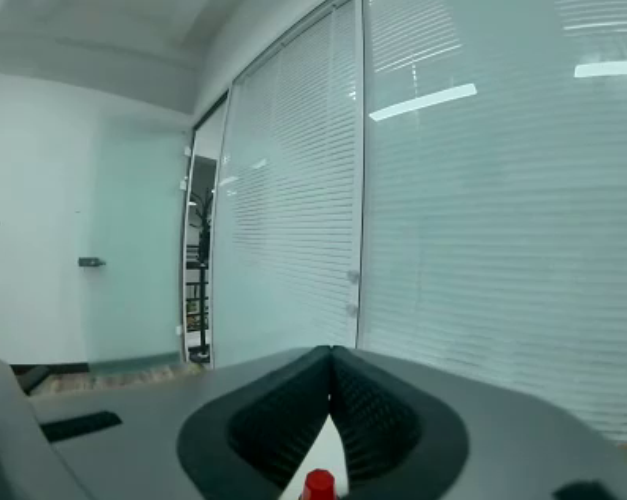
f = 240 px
Question: How far away does the spot at (302, 251) sit from the point where this was shot? [feet] Number only.
Answer: 2.8

Question: The spot at (157, 98) and the spot at (166, 188): distance? [feet] Number only.
Answer: 3.1

Question: How far into the scene is the spot at (253, 24), counting from the camera? [feet] Number only.
Answer: 4.2

Question: Which lies at a shorter distance from the camera: the spot at (199, 65) or the spot at (240, 180)?
Answer: spot at (240, 180)

